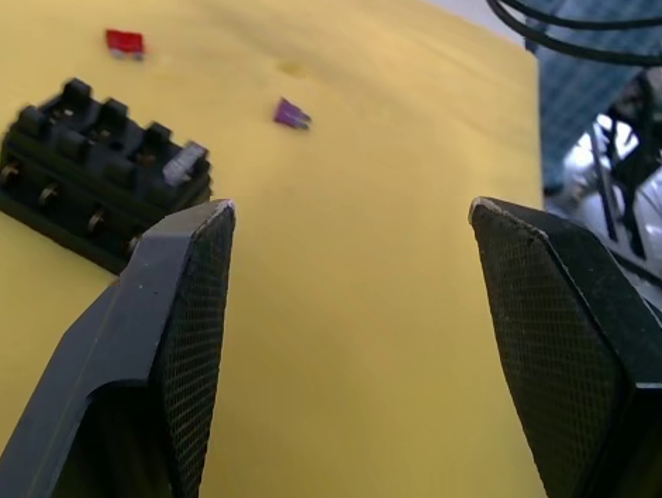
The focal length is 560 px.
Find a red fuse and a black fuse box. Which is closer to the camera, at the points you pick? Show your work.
Red fuse: at (123, 45), depth ≈ 27.3 cm
Black fuse box: at (85, 177), depth ≈ 17.8 cm
Compare the depths: 17.8 < 27.3
Closer: black fuse box
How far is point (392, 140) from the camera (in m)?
0.314
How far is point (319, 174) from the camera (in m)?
0.264
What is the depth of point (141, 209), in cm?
17.7
